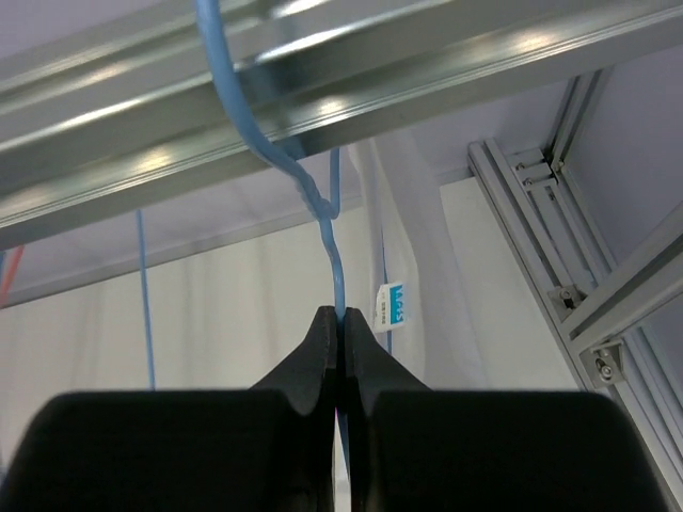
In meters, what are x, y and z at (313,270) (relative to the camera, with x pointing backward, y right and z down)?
(-0.632, -0.049, 0.015)

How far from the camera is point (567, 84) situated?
0.551m

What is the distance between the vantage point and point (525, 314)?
0.544 m

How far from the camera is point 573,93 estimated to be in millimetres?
546

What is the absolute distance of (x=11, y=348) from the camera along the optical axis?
2.243 ft

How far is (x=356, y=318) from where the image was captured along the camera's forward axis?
0.415 ft

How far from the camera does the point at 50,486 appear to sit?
0.029 metres

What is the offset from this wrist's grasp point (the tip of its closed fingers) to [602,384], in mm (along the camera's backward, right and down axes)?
(-311, 287, 119)

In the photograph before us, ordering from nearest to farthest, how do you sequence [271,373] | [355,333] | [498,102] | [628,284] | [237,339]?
[271,373], [355,333], [628,284], [498,102], [237,339]

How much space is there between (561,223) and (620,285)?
0.890ft

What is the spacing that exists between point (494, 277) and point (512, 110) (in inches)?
9.15

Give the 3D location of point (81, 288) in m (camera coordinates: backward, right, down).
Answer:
(-0.705, -0.450, 0.047)

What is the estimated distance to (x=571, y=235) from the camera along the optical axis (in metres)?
0.582

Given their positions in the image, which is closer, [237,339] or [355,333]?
[355,333]

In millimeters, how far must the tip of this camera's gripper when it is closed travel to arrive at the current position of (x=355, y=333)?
37

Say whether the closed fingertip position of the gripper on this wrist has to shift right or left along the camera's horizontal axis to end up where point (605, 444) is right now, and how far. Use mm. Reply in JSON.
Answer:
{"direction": "right", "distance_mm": 21}

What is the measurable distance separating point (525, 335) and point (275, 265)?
368mm

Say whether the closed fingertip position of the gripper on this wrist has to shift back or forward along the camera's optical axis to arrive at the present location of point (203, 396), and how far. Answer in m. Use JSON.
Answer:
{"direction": "back", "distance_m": 0.116}

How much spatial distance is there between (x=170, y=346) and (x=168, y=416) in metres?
0.656

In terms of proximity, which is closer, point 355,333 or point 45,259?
point 355,333

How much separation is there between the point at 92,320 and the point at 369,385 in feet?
2.399

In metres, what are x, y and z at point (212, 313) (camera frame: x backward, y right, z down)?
(-0.635, -0.202, 0.080)

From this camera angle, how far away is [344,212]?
0.662 m

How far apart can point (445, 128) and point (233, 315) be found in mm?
409

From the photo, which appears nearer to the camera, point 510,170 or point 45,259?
point 510,170

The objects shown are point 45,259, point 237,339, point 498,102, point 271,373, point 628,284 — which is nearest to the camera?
point 271,373

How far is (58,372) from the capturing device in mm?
647
